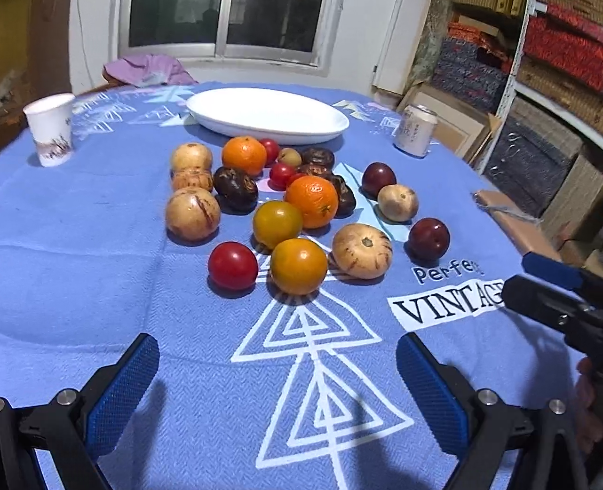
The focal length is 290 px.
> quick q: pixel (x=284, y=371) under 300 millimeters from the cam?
Yes.
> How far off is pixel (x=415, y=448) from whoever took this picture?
121 millimeters.
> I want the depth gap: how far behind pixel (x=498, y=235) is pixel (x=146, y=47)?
769 millimeters.
